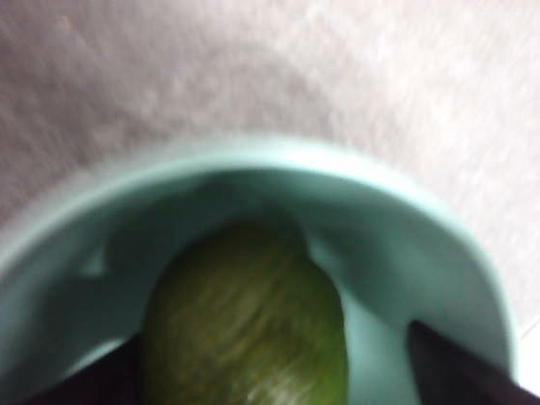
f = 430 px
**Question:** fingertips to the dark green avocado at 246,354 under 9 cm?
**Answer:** yes

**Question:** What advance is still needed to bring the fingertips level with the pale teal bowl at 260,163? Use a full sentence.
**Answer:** Only counting the approach direction, the pale teal bowl at 260,163 is forward of the fingertip plane by 1.6 cm.

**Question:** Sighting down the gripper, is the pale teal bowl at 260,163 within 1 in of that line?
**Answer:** no

